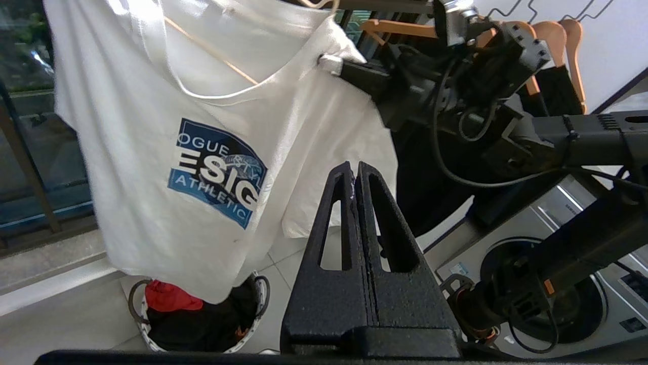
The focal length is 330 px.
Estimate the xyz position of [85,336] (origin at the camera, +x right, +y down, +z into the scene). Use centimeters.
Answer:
(-87.6, 55.6, 118.5)

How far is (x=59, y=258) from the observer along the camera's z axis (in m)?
1.084

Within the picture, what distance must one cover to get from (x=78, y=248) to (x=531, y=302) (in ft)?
4.373

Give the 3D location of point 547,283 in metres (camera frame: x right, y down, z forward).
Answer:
(0.374, 0.166, 0.544)

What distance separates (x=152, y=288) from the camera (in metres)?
1.044

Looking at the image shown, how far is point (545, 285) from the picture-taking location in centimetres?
54.6

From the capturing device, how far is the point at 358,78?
0.373 metres

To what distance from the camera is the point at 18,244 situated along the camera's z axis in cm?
102.1

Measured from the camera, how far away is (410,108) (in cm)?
35.9

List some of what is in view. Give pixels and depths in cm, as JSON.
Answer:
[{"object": "round white woven basket", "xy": [260, 299], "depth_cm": 108.8}]

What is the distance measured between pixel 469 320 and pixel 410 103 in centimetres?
52.7

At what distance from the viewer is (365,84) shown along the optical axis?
37.6cm

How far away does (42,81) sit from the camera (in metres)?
0.726
